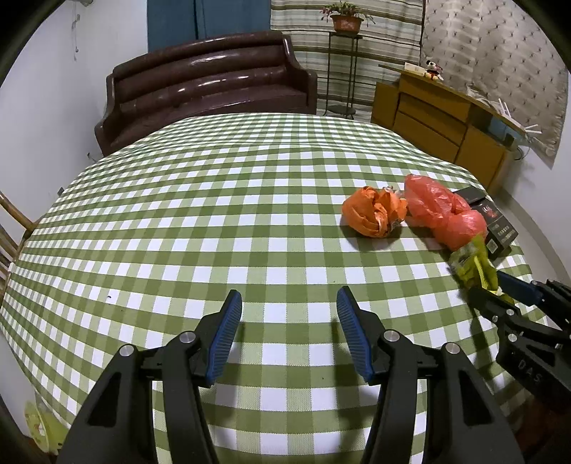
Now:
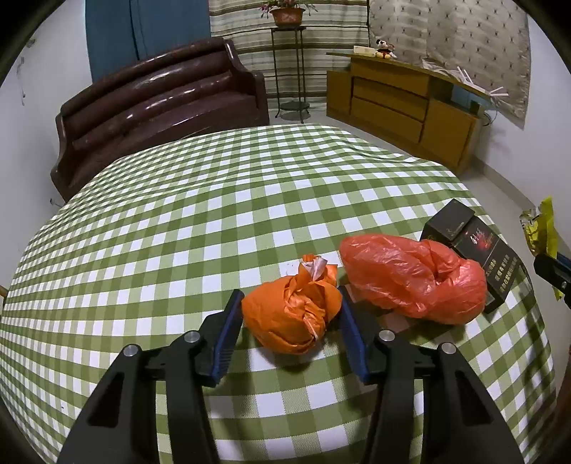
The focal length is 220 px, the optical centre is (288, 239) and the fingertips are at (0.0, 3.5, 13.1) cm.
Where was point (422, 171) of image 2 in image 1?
[452, 170]
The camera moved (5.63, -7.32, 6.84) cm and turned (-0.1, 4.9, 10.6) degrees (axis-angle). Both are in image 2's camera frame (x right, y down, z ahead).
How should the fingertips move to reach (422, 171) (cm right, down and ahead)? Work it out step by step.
Match in image 1: (452, 170)
Lens distortion: too large to triangulate
Depth by eye ≈ 21.1 cm
Right of the camera ≈ 15.5 cm
Down from the camera ≈ -8.0 cm
Offset = (right, down, depth) − fingertips = (15.5, -8.0, 21.1) − (0.0, 3.5, 13.1) = (15.5, -11.5, 8.0) cm
Is that point where the fingertips would close? no
